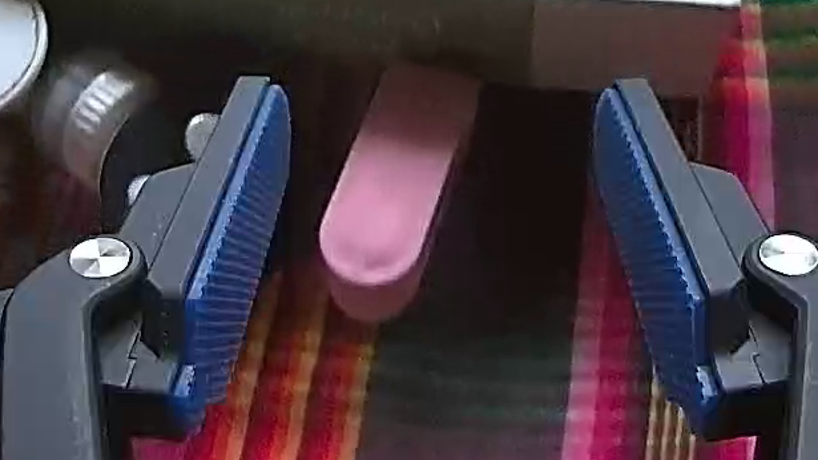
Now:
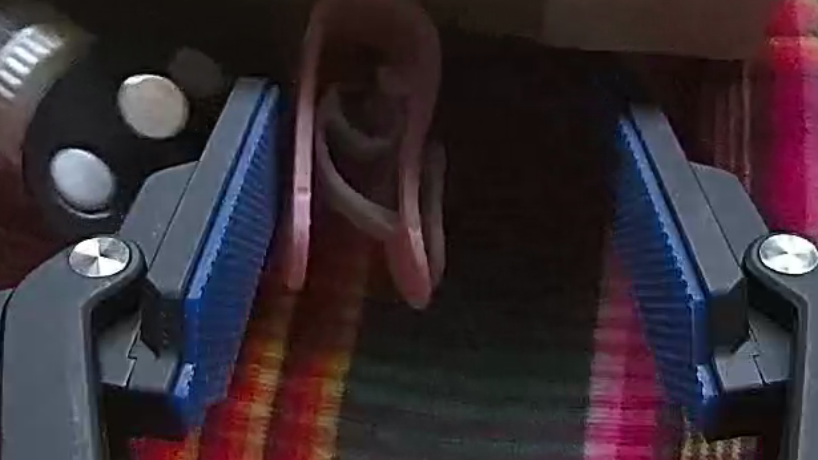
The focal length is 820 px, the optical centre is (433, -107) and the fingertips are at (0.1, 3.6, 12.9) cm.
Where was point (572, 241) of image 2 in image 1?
[554, 245]
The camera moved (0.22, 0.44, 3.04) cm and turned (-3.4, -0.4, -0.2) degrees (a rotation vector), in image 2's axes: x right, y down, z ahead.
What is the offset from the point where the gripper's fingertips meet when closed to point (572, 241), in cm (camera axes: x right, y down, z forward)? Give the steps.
Same point in image 1: (554, 245)
Lens distortion: too large to triangulate
Depth ~ 12.1 cm
Right of the camera ~ 2.2 cm
Down from the camera ~ 5.5 cm
Offset = (right, down, depth) - fingertips = (2.2, 5.5, 12.1) - (0.1, 3.6, 12.9) = (2.1, 1.9, -0.8) cm
Between the fingers? maybe
